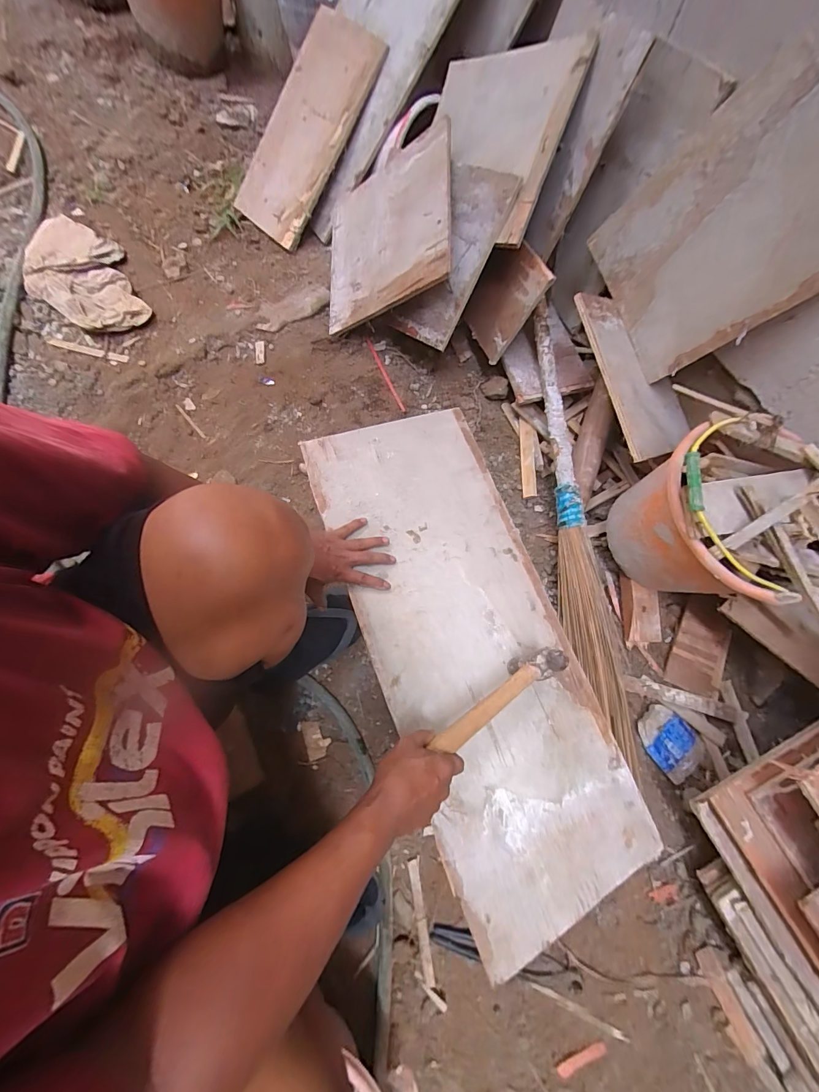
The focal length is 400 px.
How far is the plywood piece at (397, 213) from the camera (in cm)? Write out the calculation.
Opposite edges: (445, 117), (330, 336)
Real size ≈ 51.3 cm
Size in the image = √((445 - 330)² + (336 - 117)²) = 247 px
Distance = focal length · real size / size in the image = 400 · 51.3 / 247 = 83.1 cm
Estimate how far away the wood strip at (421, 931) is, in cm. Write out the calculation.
Opposite edges: (412, 859), (430, 988)
Real size ≈ 20.8 cm
Size in the image = √((430 - 412)² + (988 - 859)²) = 130 px
Distance = focal length · real size / size in the image = 400 · 20.8 / 130 = 64.0 cm
